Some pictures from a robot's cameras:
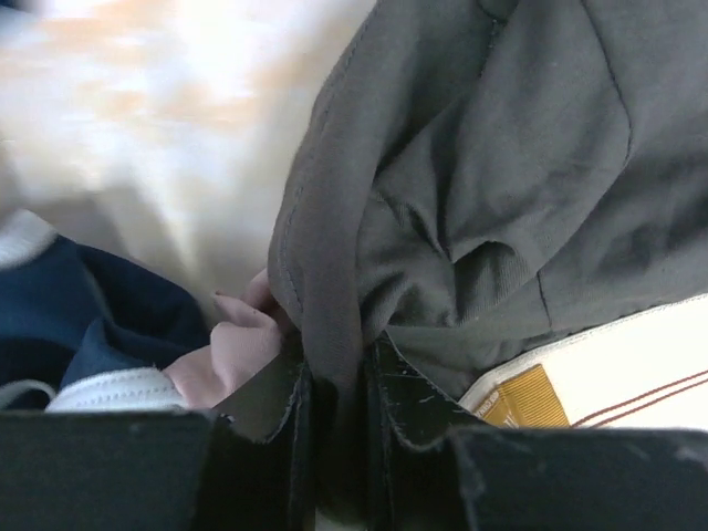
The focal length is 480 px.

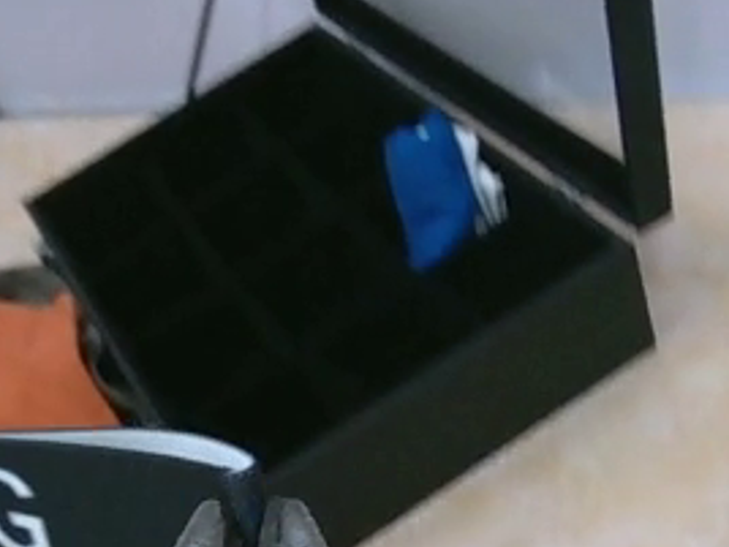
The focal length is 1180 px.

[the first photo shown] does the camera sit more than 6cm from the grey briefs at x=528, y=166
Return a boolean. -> true
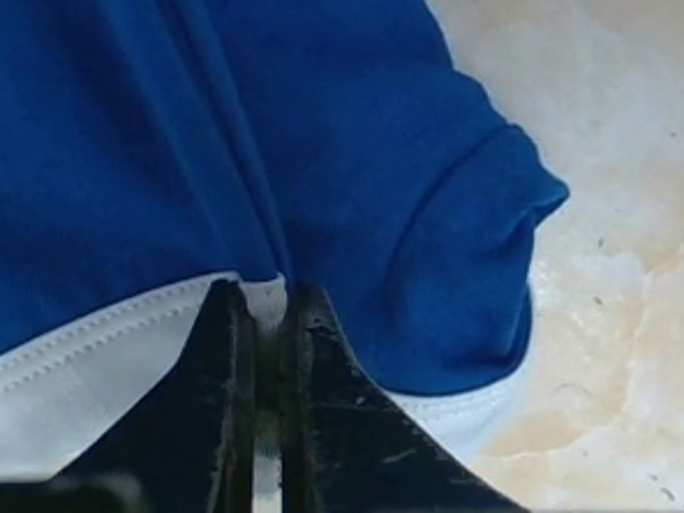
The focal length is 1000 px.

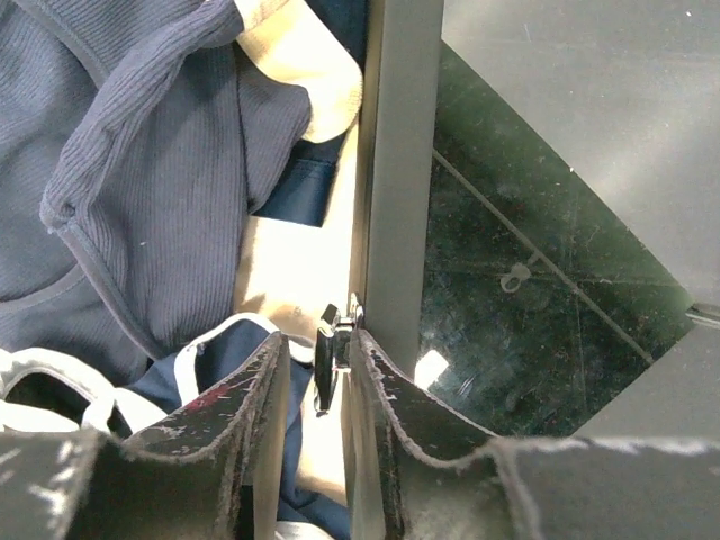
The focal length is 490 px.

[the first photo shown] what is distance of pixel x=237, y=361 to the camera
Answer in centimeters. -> 12.3cm
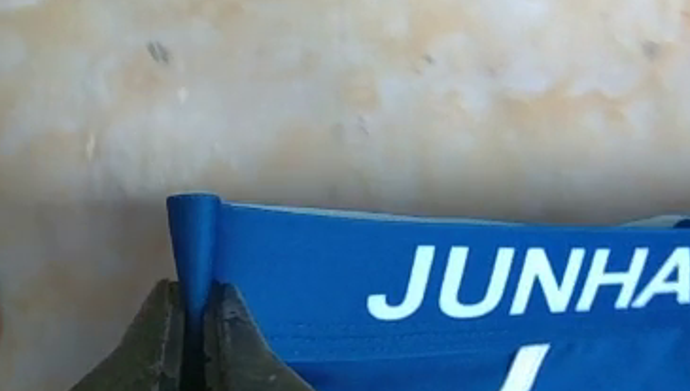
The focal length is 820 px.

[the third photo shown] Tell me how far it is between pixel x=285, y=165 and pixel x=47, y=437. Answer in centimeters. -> 6.4cm
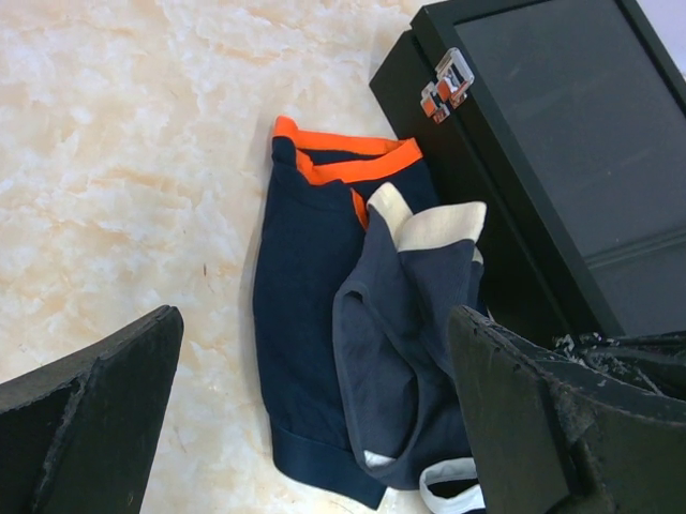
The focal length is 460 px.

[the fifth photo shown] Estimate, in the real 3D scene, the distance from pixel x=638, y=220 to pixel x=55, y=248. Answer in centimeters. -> 18.6cm
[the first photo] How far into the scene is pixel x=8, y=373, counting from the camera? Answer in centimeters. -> 13.1cm
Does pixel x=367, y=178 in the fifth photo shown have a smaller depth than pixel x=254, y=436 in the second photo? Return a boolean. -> true
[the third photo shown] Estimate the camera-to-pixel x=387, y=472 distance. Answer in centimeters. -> 8.2cm
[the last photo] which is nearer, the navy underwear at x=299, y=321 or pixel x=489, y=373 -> pixel x=489, y=373
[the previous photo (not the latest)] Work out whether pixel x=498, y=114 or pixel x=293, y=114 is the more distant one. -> pixel x=498, y=114
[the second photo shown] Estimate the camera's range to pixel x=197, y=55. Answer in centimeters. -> 94.6cm
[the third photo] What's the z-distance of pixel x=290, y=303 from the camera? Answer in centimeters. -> 13.3cm
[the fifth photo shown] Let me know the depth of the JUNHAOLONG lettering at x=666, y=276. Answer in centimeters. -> 22.9cm
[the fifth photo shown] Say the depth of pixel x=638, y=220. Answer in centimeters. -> 27.5cm
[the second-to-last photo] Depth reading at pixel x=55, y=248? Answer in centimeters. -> 16.8cm
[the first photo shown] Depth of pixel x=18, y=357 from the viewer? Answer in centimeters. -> 13.0cm
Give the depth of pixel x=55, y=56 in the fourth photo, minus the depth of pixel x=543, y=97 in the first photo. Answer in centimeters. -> 6.6cm
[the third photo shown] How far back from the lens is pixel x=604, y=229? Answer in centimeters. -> 17.6cm
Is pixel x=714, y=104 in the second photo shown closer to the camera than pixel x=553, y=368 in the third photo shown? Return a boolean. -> false
